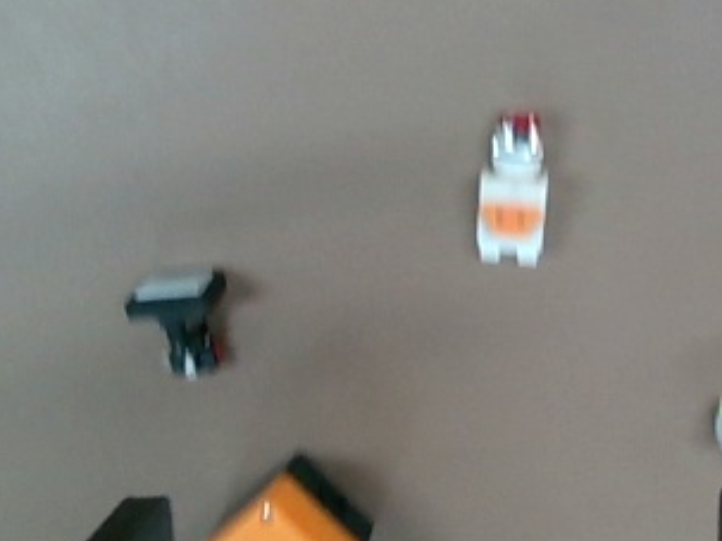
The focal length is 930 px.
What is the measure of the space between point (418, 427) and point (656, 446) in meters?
0.147

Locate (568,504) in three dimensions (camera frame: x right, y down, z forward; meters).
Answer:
(0.130, 0.146, 0.583)

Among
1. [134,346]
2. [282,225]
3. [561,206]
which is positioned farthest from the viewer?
[134,346]

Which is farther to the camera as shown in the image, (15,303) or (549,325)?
(15,303)

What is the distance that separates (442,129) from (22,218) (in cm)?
26.5

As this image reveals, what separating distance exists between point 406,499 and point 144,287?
0.684 ft

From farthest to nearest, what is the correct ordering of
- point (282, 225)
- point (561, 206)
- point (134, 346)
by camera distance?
point (134, 346) > point (282, 225) > point (561, 206)

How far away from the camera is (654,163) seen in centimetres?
50.6

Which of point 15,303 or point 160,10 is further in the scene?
point 15,303

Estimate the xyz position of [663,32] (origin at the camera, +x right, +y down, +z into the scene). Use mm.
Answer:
(166, -131, 482)

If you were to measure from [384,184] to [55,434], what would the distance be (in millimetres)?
275

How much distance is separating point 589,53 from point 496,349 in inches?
7.31

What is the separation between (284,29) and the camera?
52.9 cm

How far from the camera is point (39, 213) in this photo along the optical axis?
0.598m

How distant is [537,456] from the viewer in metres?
0.577

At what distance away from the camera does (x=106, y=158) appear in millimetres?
577

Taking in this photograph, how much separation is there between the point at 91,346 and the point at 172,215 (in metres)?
0.104

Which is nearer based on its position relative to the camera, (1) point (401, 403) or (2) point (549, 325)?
(2) point (549, 325)

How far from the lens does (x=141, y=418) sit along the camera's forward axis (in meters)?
0.626

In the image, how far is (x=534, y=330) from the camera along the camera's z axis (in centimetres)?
55.2

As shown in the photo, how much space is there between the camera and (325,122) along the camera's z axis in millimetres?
541

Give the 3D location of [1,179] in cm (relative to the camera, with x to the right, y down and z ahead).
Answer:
(-21.5, -5.7, 59.6)

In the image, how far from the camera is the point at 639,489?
570 mm
